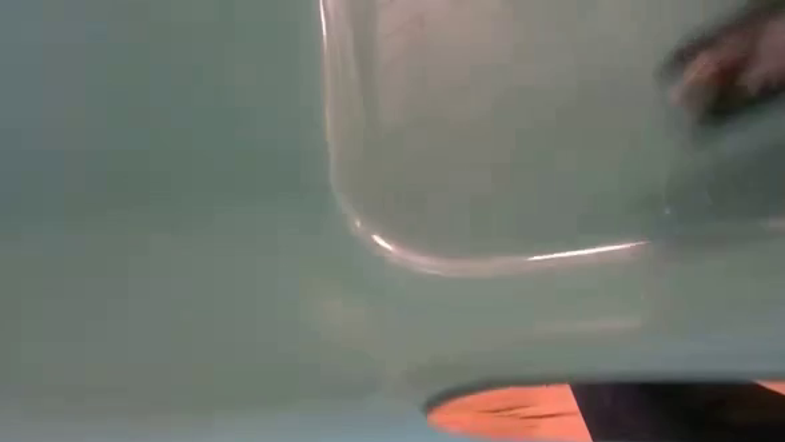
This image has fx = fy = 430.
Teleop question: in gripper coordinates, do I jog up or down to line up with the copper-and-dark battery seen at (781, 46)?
Up
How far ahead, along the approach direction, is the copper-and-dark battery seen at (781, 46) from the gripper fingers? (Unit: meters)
0.012 m
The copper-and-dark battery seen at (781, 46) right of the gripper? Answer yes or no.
Yes
